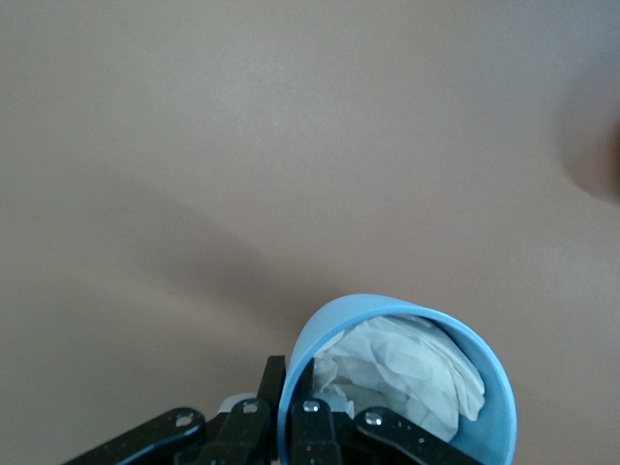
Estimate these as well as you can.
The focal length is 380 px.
quick q: the surface at (557, 256) under 200 mm from the cam?
A) Yes B) No

B)

What's the z-distance of the surface at (293, 397) from the camera?
A) 67 mm B) 462 mm C) 243 mm D) 128 mm

D)

Of the surface at (566, 391) and the surface at (138, 443), which is a longer way from the camera?
A) the surface at (138, 443) B) the surface at (566, 391)

B)

How far is the surface at (32, 311) from where the picture was taken?
A) 310 mm B) 553 mm

A)

What distance separates the surface at (471, 422) from the camera?
A) 145 mm B) 53 mm C) 32 mm D) 88 mm

A)

